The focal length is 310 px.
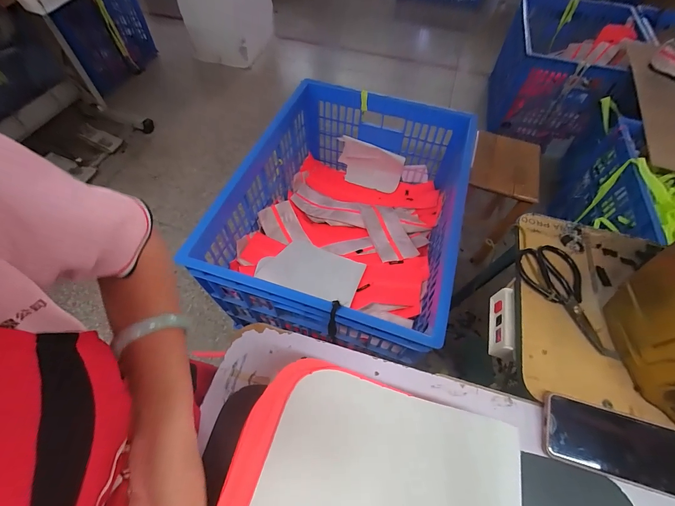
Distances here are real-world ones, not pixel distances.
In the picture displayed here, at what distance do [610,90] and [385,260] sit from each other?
1.461 meters

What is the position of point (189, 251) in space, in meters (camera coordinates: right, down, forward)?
(-0.347, -0.003, 0.724)

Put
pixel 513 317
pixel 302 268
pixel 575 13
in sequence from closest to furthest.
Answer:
pixel 513 317 < pixel 302 268 < pixel 575 13

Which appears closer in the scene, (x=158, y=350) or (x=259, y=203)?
(x=158, y=350)

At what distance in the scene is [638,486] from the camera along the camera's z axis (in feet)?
1.204

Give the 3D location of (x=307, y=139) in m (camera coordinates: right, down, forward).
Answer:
(-0.116, -0.440, 1.193)

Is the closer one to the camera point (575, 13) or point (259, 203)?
point (259, 203)

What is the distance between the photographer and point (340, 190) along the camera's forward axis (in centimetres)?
132.5

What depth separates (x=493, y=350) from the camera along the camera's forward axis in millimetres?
499

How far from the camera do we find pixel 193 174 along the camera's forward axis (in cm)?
155.7

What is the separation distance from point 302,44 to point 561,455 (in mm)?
2613

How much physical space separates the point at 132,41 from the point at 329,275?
205.9 cm

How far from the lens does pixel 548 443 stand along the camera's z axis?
389mm

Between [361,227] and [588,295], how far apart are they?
0.740 m

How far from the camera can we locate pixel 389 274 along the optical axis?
0.964m

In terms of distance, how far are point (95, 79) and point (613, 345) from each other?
2365mm

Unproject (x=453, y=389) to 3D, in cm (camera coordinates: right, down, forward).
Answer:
(15.9, 18.9, 42.6)

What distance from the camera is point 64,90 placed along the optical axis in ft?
4.789

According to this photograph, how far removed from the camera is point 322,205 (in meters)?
1.209

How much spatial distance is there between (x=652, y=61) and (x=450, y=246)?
162.6cm

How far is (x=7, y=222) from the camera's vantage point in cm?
18.9

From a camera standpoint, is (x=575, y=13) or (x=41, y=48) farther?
(x=575, y=13)

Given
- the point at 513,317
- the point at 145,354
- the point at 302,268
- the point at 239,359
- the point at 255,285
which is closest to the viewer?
the point at 145,354
